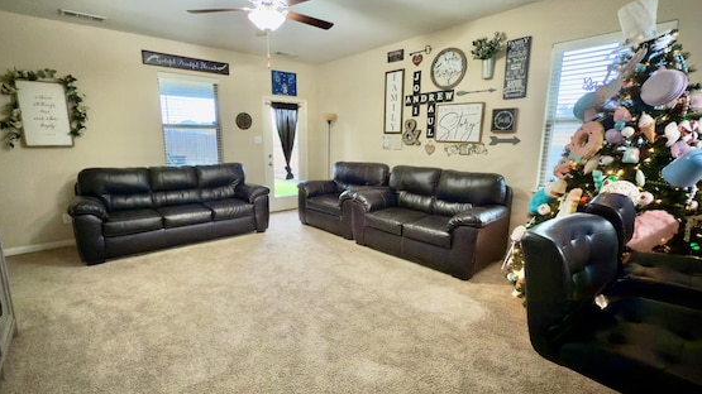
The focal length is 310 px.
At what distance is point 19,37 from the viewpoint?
3255 mm

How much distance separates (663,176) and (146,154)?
531 cm

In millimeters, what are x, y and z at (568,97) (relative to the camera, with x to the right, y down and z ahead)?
(2090, -960, 3112)

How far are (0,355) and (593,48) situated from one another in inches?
190

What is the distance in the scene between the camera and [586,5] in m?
2.90

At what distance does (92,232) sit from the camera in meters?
3.06

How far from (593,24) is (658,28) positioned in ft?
1.47

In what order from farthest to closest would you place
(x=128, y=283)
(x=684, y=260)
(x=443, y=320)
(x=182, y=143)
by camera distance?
1. (x=182, y=143)
2. (x=128, y=283)
3. (x=443, y=320)
4. (x=684, y=260)

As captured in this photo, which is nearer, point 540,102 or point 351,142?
point 540,102

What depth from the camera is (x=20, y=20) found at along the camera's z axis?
324 centimetres

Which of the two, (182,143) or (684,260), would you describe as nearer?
(684,260)

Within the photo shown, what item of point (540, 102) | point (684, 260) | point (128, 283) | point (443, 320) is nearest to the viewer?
point (684, 260)

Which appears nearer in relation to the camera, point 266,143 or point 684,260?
point 684,260

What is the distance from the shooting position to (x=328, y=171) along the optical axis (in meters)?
5.95

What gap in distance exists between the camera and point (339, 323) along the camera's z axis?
2234mm

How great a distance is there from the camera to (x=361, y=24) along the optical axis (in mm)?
3707

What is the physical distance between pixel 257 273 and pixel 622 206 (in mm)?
2771

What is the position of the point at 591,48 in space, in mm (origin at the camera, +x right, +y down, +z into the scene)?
(2174, -1352, 2938)

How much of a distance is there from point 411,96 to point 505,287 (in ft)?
8.96

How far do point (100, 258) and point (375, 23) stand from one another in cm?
396

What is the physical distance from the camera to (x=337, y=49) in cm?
477

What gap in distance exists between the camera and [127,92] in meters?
3.96

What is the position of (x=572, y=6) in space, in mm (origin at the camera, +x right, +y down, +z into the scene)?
(2030, -1757, 2973)
